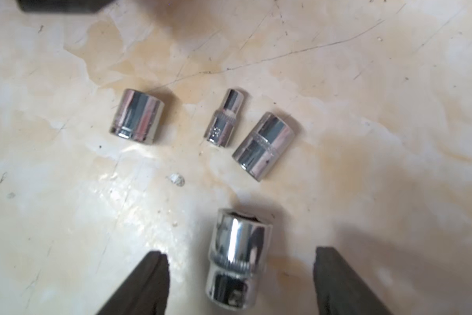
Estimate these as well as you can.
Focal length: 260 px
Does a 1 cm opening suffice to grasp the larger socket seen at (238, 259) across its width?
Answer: No.
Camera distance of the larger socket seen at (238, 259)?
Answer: 10.0 cm.
